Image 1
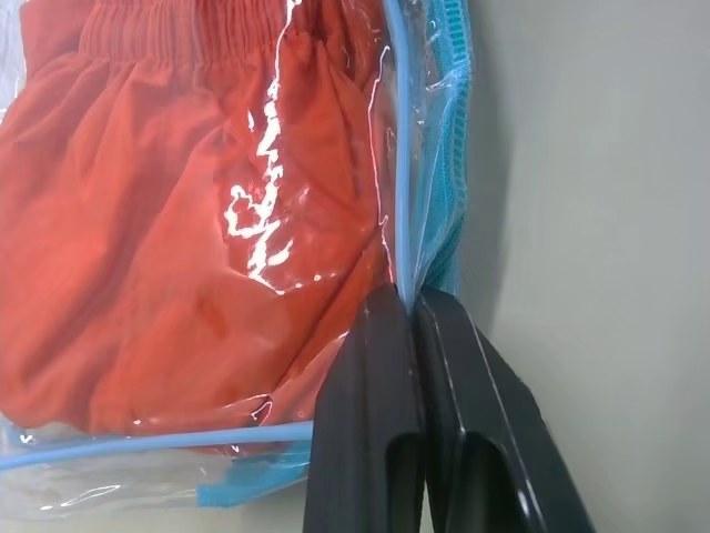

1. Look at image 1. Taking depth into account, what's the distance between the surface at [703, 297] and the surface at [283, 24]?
About 125 millimeters.
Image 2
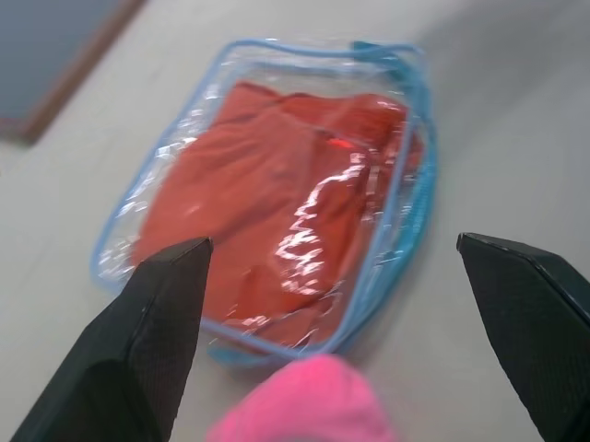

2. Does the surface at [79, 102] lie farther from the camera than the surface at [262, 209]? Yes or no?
Yes.
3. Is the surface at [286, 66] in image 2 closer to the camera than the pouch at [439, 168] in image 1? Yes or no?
No.
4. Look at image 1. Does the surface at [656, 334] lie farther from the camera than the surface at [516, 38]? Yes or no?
No.
